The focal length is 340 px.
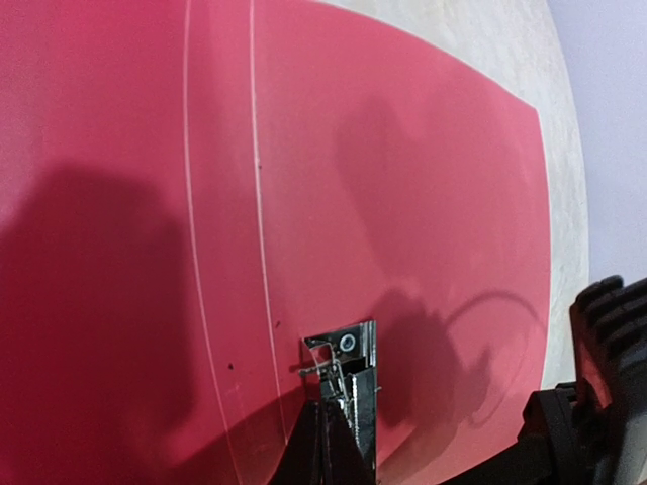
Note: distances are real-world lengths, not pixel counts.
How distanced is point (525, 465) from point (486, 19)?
0.866 ft

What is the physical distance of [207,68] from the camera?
80mm

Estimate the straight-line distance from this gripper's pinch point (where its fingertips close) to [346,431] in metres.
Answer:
0.020

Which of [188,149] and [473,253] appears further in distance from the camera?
[473,253]

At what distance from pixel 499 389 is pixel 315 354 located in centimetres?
17.3

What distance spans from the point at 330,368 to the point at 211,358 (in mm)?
39

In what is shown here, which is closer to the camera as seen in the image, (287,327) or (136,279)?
(136,279)

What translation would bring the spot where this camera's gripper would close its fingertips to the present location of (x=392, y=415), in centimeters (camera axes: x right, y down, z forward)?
(2.9, 2.0, 3.3)

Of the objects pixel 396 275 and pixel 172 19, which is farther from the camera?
pixel 396 275

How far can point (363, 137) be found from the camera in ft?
0.370

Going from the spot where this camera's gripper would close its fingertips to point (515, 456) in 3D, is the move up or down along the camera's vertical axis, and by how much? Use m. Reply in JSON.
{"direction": "down", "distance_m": 0.024}

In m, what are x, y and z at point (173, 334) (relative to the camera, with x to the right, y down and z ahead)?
(-0.035, 0.023, 0.075)

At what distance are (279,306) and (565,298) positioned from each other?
359 millimetres

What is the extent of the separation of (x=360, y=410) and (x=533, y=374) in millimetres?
228

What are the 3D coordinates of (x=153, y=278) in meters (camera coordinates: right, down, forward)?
(-0.039, 0.009, 0.073)

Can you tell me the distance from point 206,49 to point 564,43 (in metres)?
0.615

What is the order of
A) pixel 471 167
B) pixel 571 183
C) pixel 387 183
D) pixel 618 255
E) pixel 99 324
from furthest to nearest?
pixel 618 255 > pixel 571 183 > pixel 471 167 > pixel 387 183 > pixel 99 324

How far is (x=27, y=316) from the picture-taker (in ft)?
0.177

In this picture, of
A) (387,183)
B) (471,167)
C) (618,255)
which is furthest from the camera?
(618,255)

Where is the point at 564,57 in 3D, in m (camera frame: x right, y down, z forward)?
(0.406, -0.300, 0.419)

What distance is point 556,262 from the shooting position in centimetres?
27.6

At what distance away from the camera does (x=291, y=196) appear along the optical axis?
0.315 ft

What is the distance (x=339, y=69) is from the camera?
10.7 cm

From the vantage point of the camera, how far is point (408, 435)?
0.441 feet

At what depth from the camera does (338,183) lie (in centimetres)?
10.6

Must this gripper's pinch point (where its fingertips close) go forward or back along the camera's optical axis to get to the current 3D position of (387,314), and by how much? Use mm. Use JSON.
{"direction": "forward", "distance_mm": 29}

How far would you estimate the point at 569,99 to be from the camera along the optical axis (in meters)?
0.367
